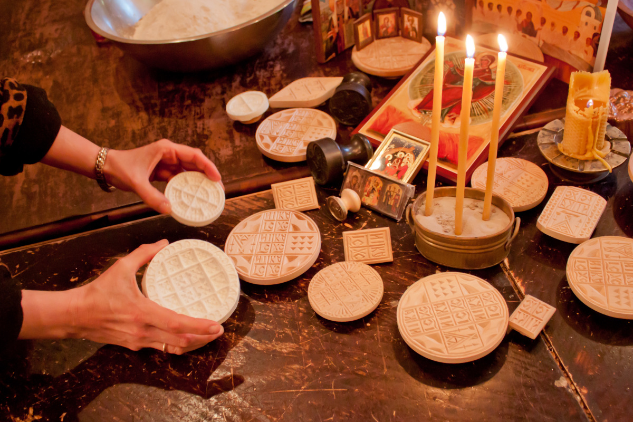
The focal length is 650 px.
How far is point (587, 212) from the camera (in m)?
0.794
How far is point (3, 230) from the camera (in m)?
0.945
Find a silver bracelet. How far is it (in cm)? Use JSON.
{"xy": [101, 170], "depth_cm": 87.3}
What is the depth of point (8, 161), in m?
0.827
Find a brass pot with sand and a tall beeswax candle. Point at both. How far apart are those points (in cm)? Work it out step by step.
Brass pot with sand: at (462, 245), depth: about 74.1 cm
Tall beeswax candle: at (586, 117), depth: about 80.9 cm
Difference in the image plane: about 22.9 cm
Depth difference = 80.9 - 74.1 = 6.8 cm
Distance = sqrt(difference in the image plane^2 + depth difference^2) = sqrt(22.9^2 + 6.8^2) = 23.9 cm
